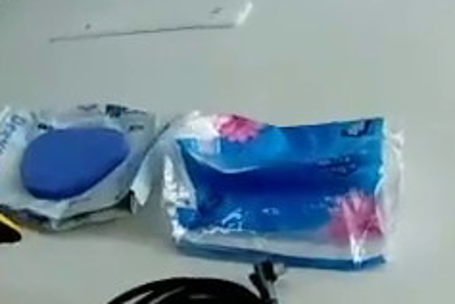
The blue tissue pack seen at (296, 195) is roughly 142 mm across.
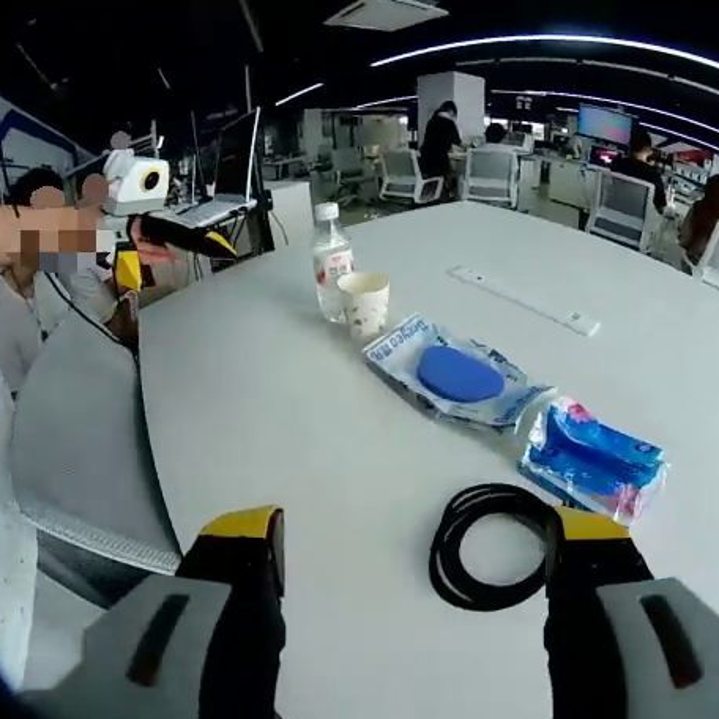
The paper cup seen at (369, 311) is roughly 55 mm across.
